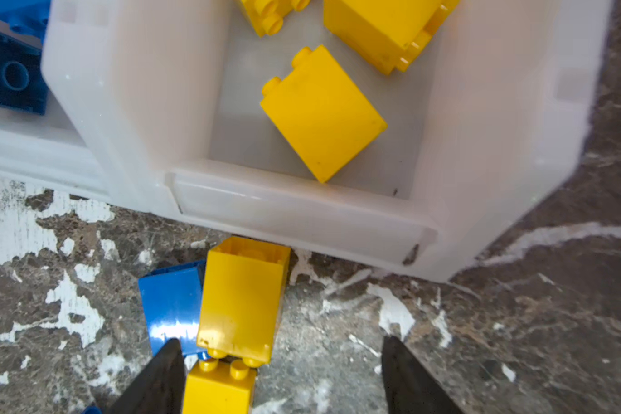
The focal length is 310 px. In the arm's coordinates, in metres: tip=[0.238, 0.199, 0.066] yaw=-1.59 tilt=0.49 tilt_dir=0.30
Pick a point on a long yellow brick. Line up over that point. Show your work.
Long yellow brick: at (241, 299)
Going straight down, the gripper lands at: (297, 288)
Error right in the image ~ -0.020 m
Error up in the image ~ 0.006 m (measured parallel to the ground, though from here the point appears below the landing spot)
Image right, in the arm's axes = (cos(yaw), sin(yaw)) = (cos(-1.59), sin(-1.59)) = (-0.019, -1.000)
Image up, in the arm's axes = (-sin(yaw), cos(yaw)) = (1.000, -0.019)
Move = error right * image right + error up * image up = -0.020 * (-0.019, -1.000) + 0.006 * (1.000, -0.019) = (0.006, 0.020) m
New position = tip + move = (0.238, 0.199) + (0.006, 0.020) = (0.244, 0.219) m
Length of the move = sqrt(0.006**2 + 0.020**2) = 0.021 m
Lined up to begin with (within 0.02 m)? 0.021 >= 0.02, so no
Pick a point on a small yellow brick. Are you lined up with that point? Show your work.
Small yellow brick: at (220, 394)
Going straight down, the gripper lands at: (297, 288)
Error right in the image ~ -0.035 m
Error up in the image ~ -0.044 m
Image right, in the arm's axes = (cos(yaw), sin(yaw)) = (cos(-1.59), sin(-1.59)) = (-0.019, -1.000)
Image up, in the arm's axes = (-sin(yaw), cos(yaw)) = (1.000, -0.019)
Move = error right * image right + error up * image up = -0.035 * (-0.019, -1.000) + (-0.044) * (1.000, -0.019) = (-0.043, 0.036) m
New position = tip + move = (0.238, 0.199) + (-0.043, 0.036) = (0.195, 0.235) m
Length of the move = sqrt((-0.043)**2 + 0.036**2) = 0.056 m
Lined up (within 0.02 m)? 0.056 >= 0.02, so no
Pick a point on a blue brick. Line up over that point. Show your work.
Blue brick: at (171, 309)
Going straight down, the gripper lands at: (297, 288)
Error right in the image ~ -0.059 m
Error up in the image ~ -0.006 m
Image right, in the arm's axes = (cos(yaw), sin(yaw)) = (cos(-1.59), sin(-1.59)) = (-0.019, -1.000)
Image up, in the arm's axes = (-sin(yaw), cos(yaw)) = (1.000, -0.019)
Move = error right * image right + error up * image up = -0.059 * (-0.019, -1.000) + (-0.006) * (1.000, -0.019) = (-0.005, 0.059) m
New position = tip + move = (0.238, 0.199) + (-0.005, 0.059) = (0.233, 0.258) m
Length of the move = sqrt((-0.005)**2 + 0.059**2) = 0.059 m
Lined up to begin with (within 0.02 m)? 0.059 >= 0.02, so no
